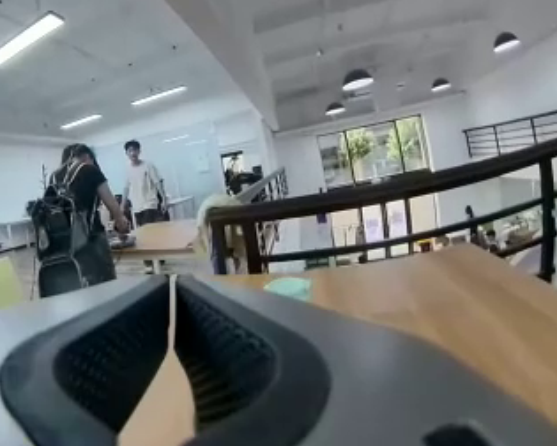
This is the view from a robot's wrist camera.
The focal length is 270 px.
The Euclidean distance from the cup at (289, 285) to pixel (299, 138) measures five hundred eighty-eight centimetres.
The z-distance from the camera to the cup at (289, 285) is fifty-four centimetres.
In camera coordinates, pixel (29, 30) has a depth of one hundred eighteen centimetres.
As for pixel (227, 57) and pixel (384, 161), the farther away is pixel (384, 161).
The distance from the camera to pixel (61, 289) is one hundred eight centimetres.
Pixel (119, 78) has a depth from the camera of four hundred seven centimetres.
